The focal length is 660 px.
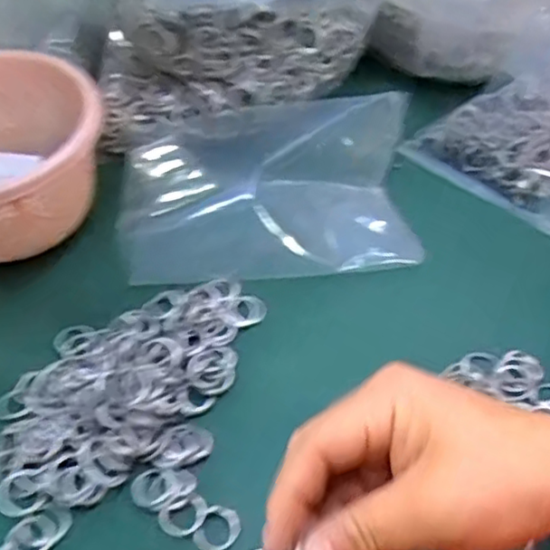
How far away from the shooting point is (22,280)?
435mm

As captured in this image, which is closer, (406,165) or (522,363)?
(522,363)

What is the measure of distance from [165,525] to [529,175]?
331 millimetres

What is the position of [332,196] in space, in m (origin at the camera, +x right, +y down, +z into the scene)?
(0.042, -0.057, 0.478)

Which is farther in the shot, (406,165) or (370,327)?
(406,165)

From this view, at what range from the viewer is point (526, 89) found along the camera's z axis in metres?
0.46

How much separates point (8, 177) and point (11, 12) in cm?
12.4

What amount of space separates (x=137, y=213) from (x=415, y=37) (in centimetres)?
27.2

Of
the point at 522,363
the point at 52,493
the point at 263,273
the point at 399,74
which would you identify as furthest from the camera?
the point at 399,74

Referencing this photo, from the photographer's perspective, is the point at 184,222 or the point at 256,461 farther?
the point at 184,222

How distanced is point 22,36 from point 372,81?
11.65 inches

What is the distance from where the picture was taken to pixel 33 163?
48.9 centimetres

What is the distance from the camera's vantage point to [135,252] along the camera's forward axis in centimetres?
43.8

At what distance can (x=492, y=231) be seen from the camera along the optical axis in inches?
17.86

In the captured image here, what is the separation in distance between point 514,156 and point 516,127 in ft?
0.07

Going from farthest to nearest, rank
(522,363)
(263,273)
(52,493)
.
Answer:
(263,273) > (522,363) > (52,493)

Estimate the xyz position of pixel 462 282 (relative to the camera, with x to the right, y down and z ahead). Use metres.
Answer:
(0.124, 0.005, 0.433)

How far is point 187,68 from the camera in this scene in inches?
17.63

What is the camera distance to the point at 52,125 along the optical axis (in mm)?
498

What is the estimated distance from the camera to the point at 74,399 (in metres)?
0.36

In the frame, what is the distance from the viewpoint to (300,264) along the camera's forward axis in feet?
1.39

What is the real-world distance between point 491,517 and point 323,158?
0.30 meters

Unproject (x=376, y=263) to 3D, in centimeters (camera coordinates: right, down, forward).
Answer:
(6.7, -0.7, 42.9)
